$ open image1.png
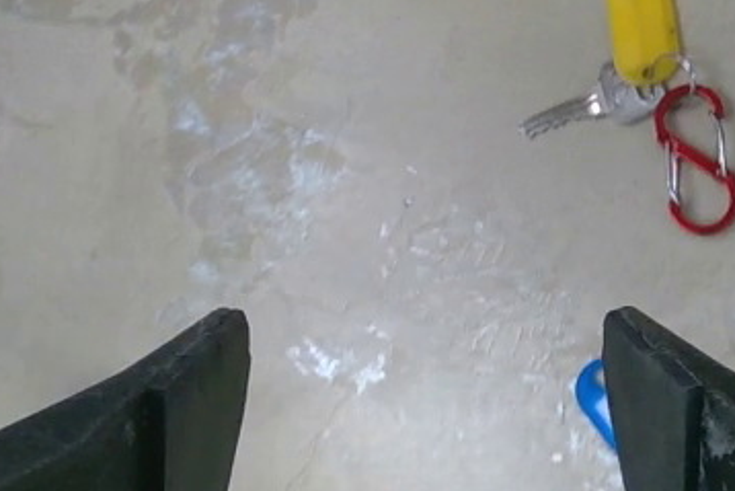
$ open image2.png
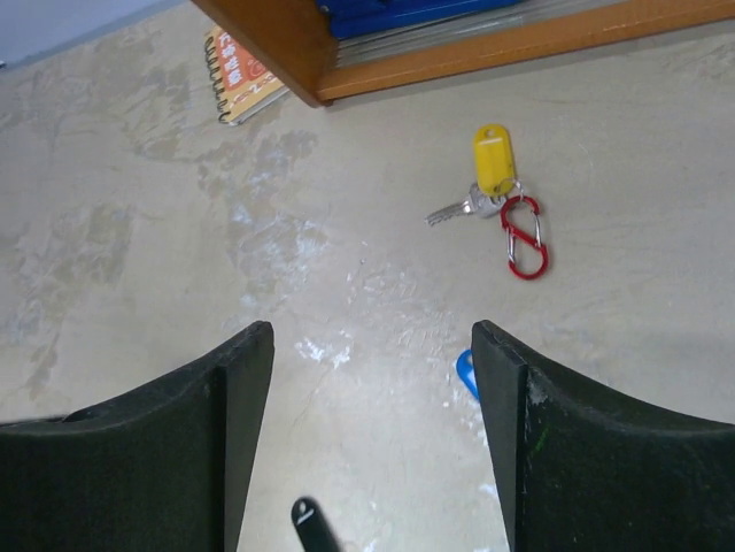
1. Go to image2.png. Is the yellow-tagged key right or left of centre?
Right
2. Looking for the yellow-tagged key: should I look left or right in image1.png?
Right
